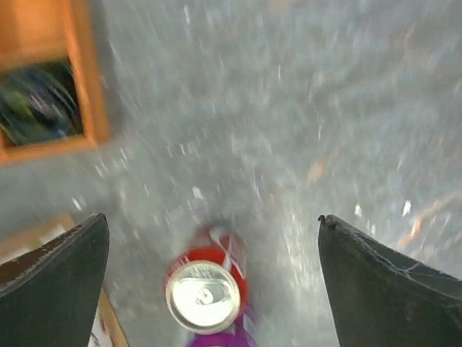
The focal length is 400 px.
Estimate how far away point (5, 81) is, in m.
0.340
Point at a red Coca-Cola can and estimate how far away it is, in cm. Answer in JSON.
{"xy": [207, 277], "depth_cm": 29.6}
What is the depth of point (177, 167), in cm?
40.7
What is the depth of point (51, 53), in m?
0.357
